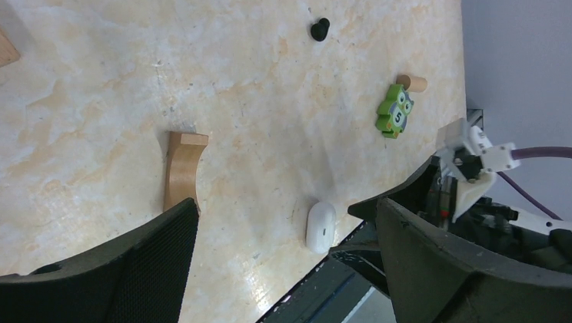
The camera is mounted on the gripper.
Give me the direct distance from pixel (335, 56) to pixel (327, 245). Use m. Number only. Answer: 0.239
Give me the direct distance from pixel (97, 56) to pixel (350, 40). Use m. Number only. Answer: 0.292
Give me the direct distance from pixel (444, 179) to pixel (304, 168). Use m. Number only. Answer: 0.156
